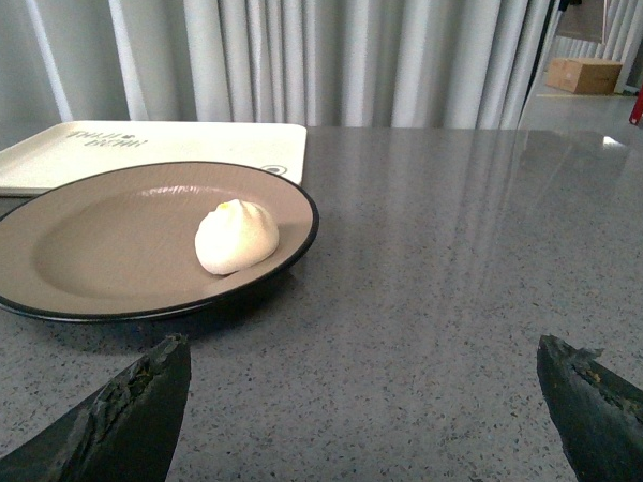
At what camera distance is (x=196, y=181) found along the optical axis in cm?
38.1

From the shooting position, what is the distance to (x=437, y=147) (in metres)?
0.629

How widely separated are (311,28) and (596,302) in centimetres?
54.2

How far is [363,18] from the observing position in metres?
0.646

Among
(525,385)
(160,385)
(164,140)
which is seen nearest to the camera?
(160,385)

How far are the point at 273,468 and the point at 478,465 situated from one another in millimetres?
94

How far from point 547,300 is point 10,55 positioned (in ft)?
2.807

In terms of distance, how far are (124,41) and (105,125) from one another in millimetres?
131

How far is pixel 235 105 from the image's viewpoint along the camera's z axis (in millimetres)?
711

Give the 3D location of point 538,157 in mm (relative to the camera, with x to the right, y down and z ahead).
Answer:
(302, -116, 594)

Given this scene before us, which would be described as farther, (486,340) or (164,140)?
(164,140)

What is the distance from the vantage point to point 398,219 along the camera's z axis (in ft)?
1.382

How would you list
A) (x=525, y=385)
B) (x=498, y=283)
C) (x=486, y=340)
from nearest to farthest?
(x=525, y=385) → (x=486, y=340) → (x=498, y=283)

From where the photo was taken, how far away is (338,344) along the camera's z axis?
0.859ft

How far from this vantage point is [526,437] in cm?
20.7

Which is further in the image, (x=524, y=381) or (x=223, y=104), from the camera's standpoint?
(x=223, y=104)

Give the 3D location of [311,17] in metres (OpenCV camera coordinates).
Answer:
(-0.015, -0.331, 0.637)

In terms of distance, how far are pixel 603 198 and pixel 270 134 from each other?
431 mm

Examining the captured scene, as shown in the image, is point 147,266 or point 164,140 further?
point 164,140

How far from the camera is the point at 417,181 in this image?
51.0 cm

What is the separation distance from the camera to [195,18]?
2.084 feet

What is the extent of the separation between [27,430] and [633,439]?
0.805 ft

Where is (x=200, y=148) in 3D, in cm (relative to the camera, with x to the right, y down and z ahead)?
(-16.3, -12.6, 58.0)
